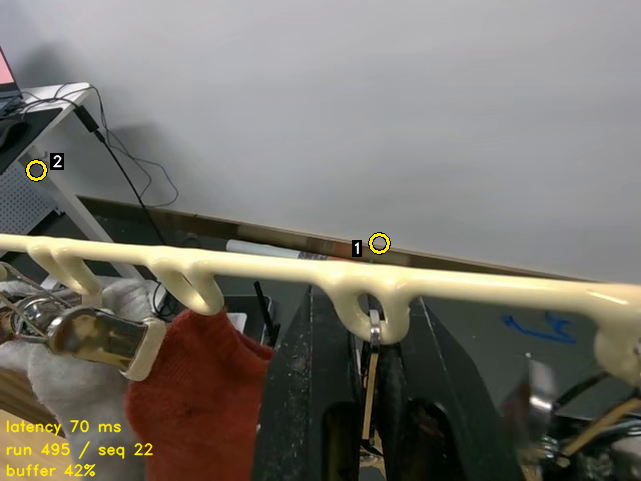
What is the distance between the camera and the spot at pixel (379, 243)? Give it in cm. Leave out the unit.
105.6

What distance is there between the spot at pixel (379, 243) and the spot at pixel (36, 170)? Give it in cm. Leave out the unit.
85.5

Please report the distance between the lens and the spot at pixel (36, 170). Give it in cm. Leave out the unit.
90.8

